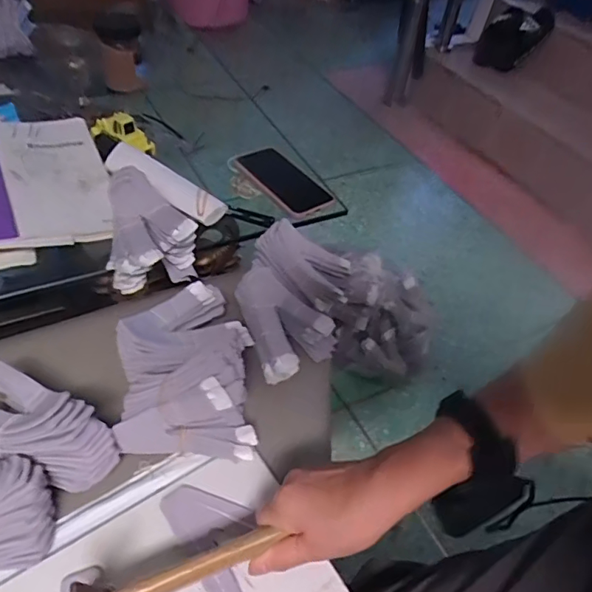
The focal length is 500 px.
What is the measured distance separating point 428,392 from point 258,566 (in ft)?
2.388

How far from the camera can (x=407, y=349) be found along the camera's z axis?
3.418ft

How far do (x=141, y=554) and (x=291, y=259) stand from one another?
359mm

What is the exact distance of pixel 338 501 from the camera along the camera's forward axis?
0.358 metres

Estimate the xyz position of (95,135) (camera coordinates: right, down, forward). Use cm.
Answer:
(-31.6, -25.3, 78.1)

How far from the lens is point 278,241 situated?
2.028 ft

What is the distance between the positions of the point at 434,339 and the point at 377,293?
0.896 ft

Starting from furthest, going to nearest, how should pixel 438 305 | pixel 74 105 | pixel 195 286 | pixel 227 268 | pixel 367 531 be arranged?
pixel 438 305 → pixel 74 105 → pixel 227 268 → pixel 195 286 → pixel 367 531

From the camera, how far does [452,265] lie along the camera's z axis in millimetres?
1442

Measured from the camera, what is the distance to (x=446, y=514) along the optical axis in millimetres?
397

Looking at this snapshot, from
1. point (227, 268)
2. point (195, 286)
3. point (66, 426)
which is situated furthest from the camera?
point (227, 268)

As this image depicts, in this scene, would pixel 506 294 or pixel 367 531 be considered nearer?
pixel 367 531

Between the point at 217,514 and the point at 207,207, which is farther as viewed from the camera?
the point at 207,207

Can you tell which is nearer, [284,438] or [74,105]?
[284,438]

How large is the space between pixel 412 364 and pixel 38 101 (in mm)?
1051

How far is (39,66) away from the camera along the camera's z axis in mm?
1061

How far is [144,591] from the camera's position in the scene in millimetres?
350

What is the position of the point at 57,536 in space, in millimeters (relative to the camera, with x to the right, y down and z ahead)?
(-210, 211, 435)

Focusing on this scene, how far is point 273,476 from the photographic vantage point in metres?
0.478

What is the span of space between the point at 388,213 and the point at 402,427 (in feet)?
2.804

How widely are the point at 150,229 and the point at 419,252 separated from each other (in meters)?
1.040

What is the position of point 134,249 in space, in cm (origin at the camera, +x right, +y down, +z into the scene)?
(-17.3, -5.0, 53.2)

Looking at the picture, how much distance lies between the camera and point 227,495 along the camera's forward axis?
0.454 metres
